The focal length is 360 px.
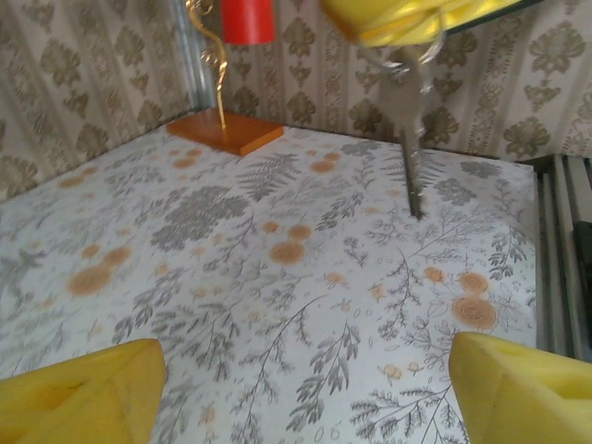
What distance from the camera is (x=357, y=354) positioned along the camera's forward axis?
1.013 feet

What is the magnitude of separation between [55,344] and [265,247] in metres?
0.227

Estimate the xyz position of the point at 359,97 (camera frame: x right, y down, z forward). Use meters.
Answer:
(0.128, -0.242, 0.704)

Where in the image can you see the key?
[413,139]

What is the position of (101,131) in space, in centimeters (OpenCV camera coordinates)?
(-37.0, -17.3, 69.2)

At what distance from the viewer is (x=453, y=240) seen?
16.82 inches

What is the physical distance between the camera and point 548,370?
6.8 centimetres

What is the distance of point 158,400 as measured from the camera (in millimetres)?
93

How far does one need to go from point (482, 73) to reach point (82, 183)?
2.136ft

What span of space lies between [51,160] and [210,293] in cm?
45.0

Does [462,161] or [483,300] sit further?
[462,161]

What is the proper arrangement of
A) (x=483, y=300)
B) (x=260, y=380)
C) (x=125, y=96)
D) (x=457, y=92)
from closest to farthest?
1. (x=260, y=380)
2. (x=483, y=300)
3. (x=457, y=92)
4. (x=125, y=96)

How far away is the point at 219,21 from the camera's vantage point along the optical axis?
69.1 cm

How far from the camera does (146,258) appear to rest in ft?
1.393

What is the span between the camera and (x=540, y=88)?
528mm

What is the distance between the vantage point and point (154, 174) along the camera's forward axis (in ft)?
1.960

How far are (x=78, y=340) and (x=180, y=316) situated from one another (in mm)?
93

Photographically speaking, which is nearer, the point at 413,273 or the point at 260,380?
the point at 260,380
